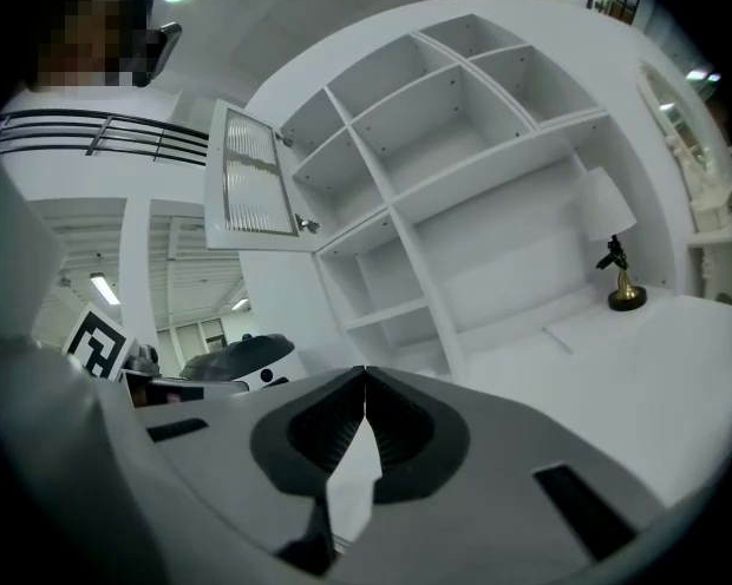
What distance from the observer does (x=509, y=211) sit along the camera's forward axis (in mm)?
491

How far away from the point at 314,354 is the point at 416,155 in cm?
117.3

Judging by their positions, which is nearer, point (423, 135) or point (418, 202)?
point (418, 202)

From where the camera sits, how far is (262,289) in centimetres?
129.3

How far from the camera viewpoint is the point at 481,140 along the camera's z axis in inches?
18.96

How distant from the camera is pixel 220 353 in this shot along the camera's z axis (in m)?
0.589

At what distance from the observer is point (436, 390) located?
0.251ft

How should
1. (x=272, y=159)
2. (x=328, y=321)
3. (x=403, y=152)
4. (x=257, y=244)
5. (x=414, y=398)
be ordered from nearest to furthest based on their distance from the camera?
(x=414, y=398) < (x=257, y=244) < (x=272, y=159) < (x=403, y=152) < (x=328, y=321)

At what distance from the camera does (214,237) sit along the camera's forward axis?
0.304 meters

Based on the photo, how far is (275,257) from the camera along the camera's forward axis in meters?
1.154

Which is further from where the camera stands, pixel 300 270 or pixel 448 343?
pixel 300 270

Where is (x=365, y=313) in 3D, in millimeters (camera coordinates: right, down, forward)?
(-2, 79, 678)

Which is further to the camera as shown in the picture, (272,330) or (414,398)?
(272,330)

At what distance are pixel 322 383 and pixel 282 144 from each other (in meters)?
0.950

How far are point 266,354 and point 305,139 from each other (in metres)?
1.088

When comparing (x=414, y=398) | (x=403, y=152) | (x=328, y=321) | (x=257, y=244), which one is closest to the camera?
(x=414, y=398)

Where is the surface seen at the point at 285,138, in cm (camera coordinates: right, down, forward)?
(-37.5, -71.4, 62.2)

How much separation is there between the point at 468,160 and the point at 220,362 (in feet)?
3.365

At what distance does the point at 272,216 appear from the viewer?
46.2 centimetres

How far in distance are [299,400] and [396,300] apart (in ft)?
2.203

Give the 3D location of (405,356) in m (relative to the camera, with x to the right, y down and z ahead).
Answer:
(0.163, 0.266, 0.708)

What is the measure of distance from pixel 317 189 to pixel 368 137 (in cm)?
31.9

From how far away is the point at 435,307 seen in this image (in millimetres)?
410
